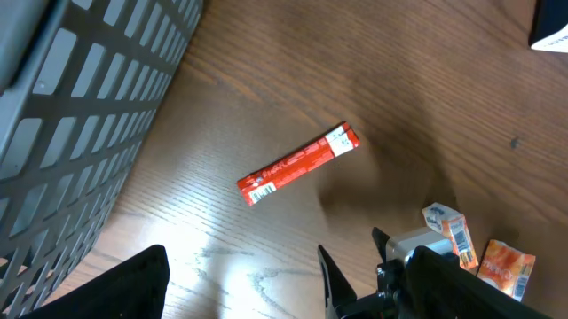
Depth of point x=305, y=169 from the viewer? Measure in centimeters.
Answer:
It's roughly 35.7 cm from the lens.
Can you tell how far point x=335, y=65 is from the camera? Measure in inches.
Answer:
13.8 in.
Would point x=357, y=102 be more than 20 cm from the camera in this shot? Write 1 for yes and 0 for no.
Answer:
1
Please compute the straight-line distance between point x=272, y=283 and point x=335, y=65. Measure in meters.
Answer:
~0.296 m
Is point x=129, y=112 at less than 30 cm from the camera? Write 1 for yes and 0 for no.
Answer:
1
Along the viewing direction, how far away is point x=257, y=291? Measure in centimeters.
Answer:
The depth is 38.6 cm.
